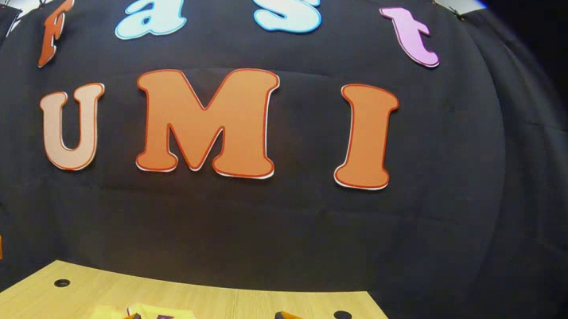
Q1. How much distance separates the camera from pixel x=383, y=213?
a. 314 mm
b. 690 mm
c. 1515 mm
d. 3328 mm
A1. b.

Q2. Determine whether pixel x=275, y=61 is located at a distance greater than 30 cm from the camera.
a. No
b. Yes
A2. b.

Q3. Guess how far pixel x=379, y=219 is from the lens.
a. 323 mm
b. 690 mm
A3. b.

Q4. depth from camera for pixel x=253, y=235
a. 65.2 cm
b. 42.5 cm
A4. a.

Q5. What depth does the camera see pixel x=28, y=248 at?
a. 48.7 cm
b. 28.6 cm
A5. a.

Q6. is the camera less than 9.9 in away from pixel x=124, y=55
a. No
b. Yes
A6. a.

